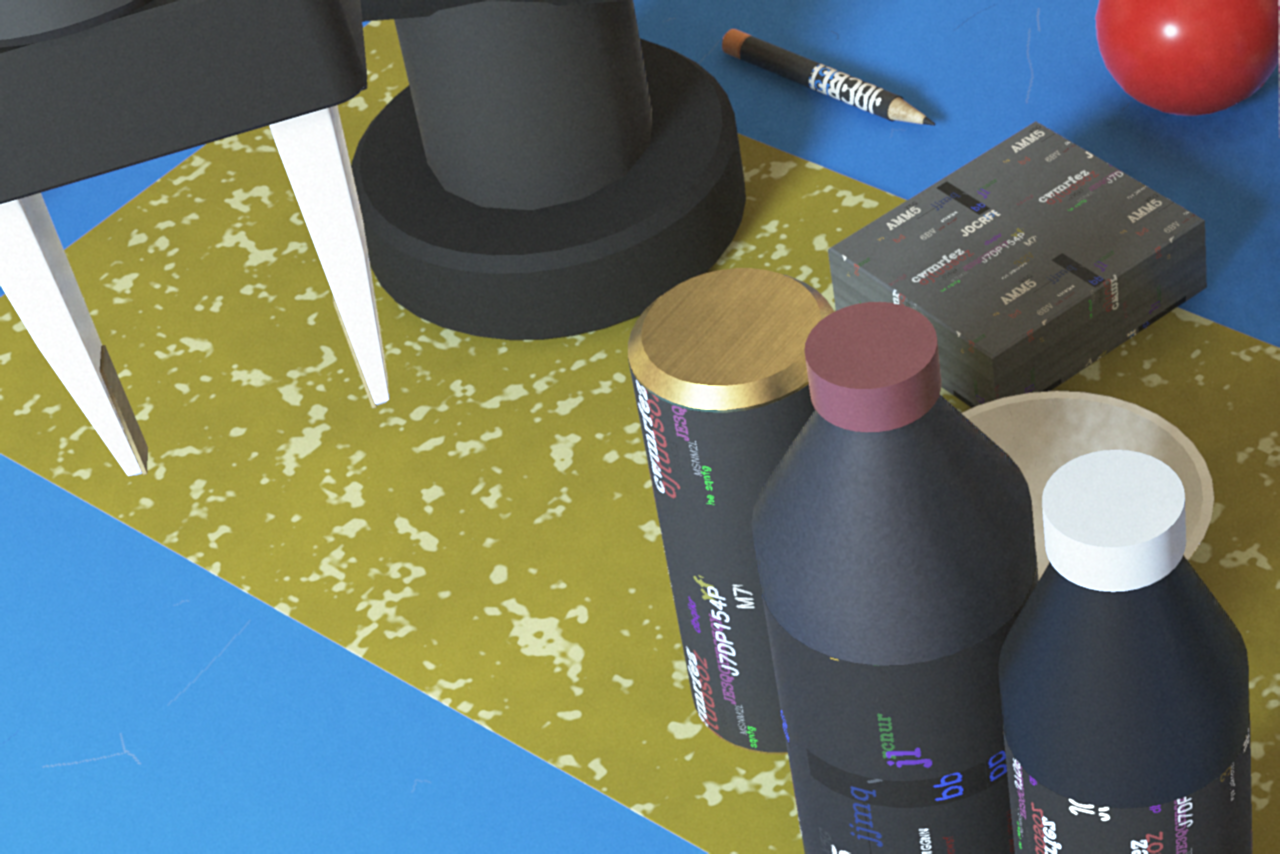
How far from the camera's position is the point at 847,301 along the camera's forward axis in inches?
38.60

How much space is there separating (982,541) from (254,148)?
44.9 centimetres

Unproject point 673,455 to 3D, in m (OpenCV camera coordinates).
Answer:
(0.008, 0.007, 0.790)

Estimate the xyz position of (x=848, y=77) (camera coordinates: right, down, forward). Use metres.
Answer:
(0.071, -0.118, 1.071)

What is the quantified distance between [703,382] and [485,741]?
0.156 m

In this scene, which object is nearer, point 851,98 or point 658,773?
point 658,773

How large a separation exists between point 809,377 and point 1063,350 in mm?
246

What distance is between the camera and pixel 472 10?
94.8 cm

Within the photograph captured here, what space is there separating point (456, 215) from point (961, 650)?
1.044ft

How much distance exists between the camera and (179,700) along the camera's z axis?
2.980ft

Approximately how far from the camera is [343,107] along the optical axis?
111.3 centimetres

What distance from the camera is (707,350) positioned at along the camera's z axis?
0.782 m

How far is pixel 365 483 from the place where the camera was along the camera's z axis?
3.166 ft

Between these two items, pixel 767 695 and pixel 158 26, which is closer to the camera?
pixel 158 26

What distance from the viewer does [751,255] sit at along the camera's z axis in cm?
102.0

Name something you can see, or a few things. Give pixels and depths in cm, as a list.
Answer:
- pen [821, 78]: 107.4 cm

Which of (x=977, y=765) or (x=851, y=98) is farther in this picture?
(x=851, y=98)

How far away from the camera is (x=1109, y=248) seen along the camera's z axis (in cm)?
95.4
